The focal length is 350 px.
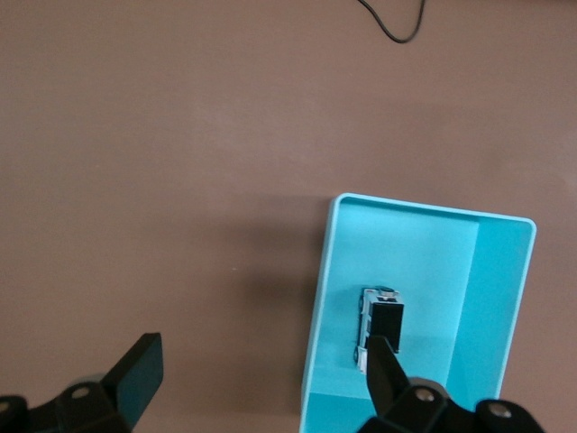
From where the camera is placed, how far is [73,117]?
1.550ft

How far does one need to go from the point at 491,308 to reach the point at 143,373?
46.0 centimetres

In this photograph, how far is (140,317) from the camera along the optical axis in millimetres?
506

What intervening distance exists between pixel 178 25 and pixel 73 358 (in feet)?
1.630

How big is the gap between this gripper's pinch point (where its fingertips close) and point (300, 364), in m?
0.393

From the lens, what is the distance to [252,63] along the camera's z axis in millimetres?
473

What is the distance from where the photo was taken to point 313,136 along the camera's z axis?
486mm

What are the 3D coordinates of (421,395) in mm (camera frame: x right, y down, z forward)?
(39, 53, 103)

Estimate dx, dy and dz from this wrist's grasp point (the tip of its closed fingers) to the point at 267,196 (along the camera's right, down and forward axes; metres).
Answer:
(-0.022, -0.090, 0.329)

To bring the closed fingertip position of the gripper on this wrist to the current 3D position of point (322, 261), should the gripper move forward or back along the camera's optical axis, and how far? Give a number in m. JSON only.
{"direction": "forward", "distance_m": 0.304}

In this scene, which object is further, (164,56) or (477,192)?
(477,192)

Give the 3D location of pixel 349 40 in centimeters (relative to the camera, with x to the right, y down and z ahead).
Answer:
(8.0, -24.3, 47.4)

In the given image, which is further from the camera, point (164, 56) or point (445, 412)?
point (164, 56)

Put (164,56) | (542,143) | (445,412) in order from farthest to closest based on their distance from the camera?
1. (542,143)
2. (164,56)
3. (445,412)

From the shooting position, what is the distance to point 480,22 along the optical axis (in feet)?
1.565

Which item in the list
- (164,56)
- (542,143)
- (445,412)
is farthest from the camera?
(542,143)

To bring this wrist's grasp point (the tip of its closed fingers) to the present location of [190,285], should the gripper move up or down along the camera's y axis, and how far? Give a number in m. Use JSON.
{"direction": "down", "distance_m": 0.038}

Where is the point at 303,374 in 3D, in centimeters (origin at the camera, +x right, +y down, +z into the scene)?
(1.9, 23.3, 51.6)

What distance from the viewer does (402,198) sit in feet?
1.636

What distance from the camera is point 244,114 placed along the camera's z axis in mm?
479

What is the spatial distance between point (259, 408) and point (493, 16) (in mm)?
657

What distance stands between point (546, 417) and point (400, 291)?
0.314 m

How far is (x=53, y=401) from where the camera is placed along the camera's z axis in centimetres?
10.4

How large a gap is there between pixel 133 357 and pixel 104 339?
0.455 metres

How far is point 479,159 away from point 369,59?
8.29 inches

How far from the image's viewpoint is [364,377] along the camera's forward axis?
1.730 ft
